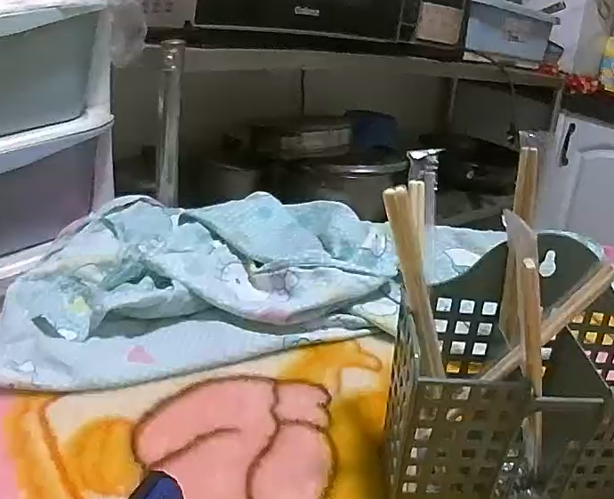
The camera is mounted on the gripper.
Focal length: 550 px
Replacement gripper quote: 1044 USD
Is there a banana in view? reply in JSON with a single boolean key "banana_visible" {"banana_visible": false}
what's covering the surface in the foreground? It's covered with a colorful pink, orange and yellow patterned cloth.
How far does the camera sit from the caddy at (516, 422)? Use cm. ~26.3 cm.
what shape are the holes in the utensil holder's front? Small squares
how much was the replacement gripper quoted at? 1044 USD
